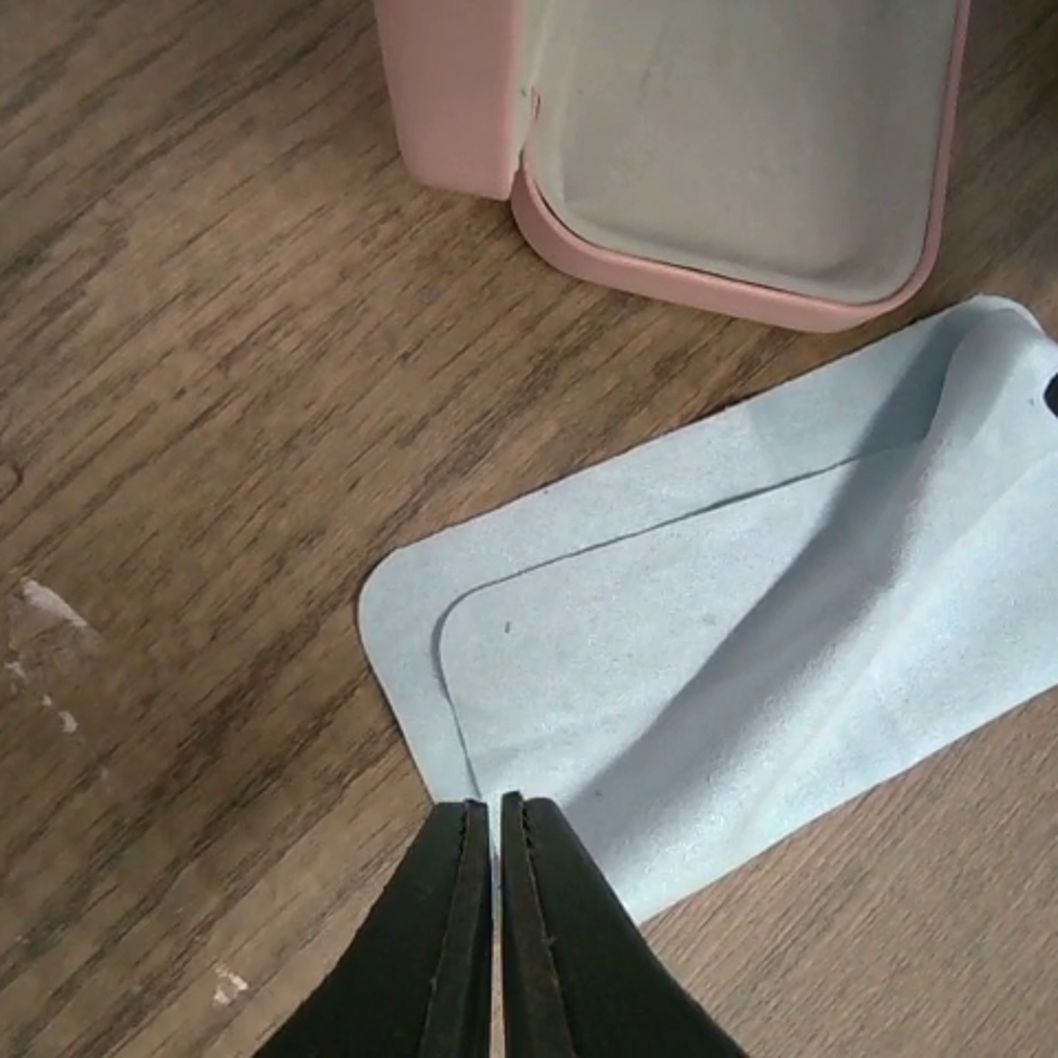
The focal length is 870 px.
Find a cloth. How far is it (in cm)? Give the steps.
Pixel: (715, 633)
Endpoints: (678, 433), (858, 792)
Span in pixels = sqrt((858 - 678)^2 + (792 - 433)^2) = 402 px
True span: about 6.8 cm
Distance from the camera = focal length * true span / span in pixels = 870 * 6.8 / 402 = 14.7 cm
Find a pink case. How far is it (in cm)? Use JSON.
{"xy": [719, 155], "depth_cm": 14.6}
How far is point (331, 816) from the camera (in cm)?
13.4
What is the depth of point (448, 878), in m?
0.07
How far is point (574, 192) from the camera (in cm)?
14.0
